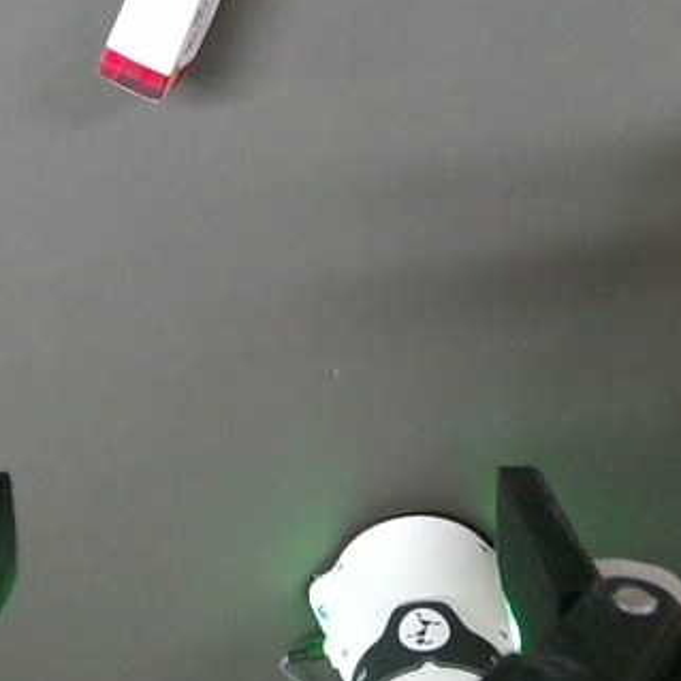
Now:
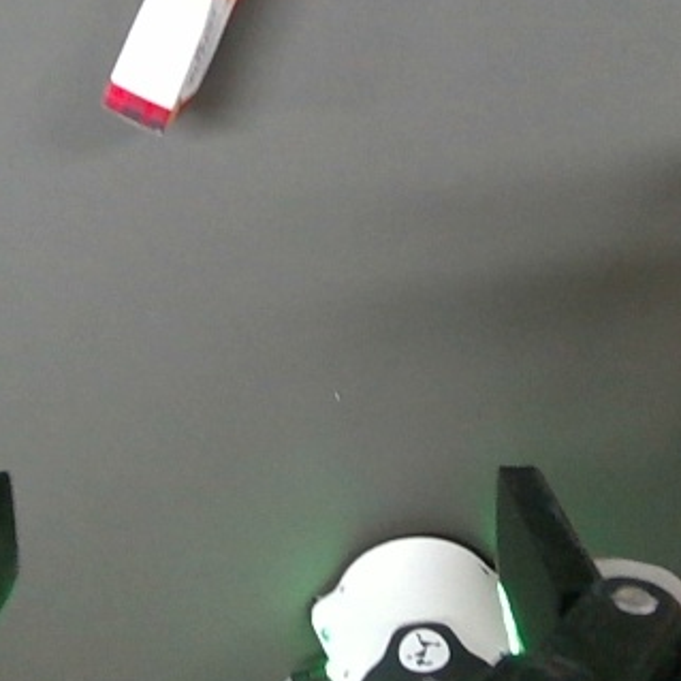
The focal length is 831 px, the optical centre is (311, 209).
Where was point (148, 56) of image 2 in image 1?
[145, 21]
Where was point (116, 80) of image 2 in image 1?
[111, 45]
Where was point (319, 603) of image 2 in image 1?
[316, 581]
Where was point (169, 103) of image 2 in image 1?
[167, 70]
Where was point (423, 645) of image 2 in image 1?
[423, 624]
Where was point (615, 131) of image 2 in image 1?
[624, 103]
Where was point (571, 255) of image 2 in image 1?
[576, 230]
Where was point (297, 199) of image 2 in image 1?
[297, 172]
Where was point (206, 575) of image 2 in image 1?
[201, 553]
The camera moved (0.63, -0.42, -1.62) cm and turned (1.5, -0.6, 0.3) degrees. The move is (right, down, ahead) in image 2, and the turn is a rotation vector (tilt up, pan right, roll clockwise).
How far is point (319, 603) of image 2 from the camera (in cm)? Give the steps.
In image 1: (316, 581)
Lens distortion: small
With the camera's turn undone = (316, 581) rotated by (-1.5, 0.6, -0.3) degrees = (327, 607)
Disparity in x = 327 - 319 = 8 px, too small to triangulate
Depth by eye ~ 72.8 cm
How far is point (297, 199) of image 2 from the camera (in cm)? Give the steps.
In image 1: (297, 172)
Lens distortion: small
With the camera's turn undone = (297, 172) rotated by (-1.5, 0.6, -0.3) degrees = (306, 194)
Disparity in x = 306 - 297 = 9 px, too small to triangulate
Depth by eye ~ 62.1 cm
